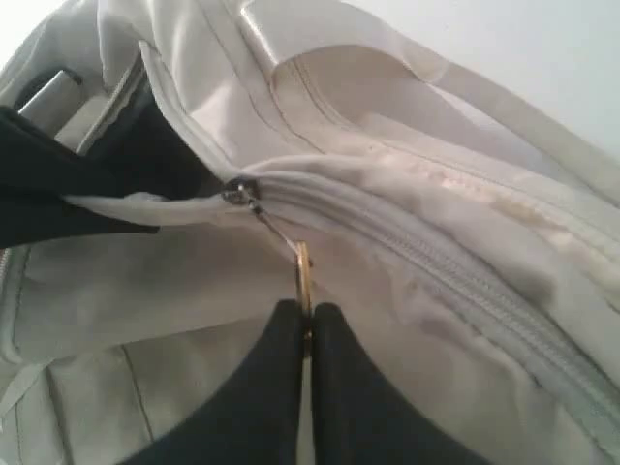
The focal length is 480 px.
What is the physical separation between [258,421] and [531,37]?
1.087 feet

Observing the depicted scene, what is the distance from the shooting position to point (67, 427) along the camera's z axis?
30.8cm

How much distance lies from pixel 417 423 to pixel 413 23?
351 mm

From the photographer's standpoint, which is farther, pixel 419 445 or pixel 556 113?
pixel 556 113

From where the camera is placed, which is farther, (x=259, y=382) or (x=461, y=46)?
(x=461, y=46)

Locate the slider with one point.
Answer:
(236, 192)

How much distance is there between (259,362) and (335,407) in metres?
0.019

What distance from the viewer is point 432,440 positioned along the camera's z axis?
0.065 meters

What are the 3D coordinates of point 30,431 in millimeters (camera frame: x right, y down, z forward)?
(-188, 149, 324)

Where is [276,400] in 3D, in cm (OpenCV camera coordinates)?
(-0.5, 2.9, 7.4)

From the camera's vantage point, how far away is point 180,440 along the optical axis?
6.3 centimetres

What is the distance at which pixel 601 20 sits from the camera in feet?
0.997

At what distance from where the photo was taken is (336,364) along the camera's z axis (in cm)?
8.6

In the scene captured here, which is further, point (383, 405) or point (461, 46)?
point (461, 46)

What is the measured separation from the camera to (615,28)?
29.8 cm

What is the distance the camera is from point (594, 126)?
285mm

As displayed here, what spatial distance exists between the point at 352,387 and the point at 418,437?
16 millimetres

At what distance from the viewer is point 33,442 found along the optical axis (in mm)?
319
